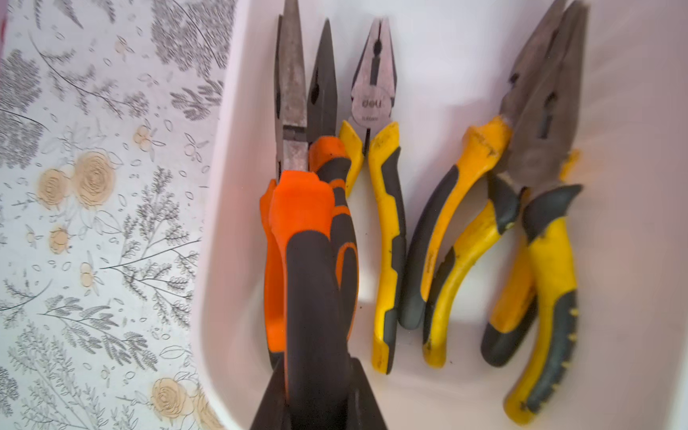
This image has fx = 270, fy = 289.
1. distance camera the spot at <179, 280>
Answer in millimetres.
It's 176 millimetres away.
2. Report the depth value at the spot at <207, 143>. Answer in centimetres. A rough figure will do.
Around 17 centimetres.
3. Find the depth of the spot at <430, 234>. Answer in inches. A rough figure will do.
Roughly 5 inches.
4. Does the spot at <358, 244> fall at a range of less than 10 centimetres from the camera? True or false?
false
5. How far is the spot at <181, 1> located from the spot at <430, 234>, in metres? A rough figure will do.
They're about 0.21 metres apart.
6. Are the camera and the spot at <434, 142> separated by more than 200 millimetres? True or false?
false
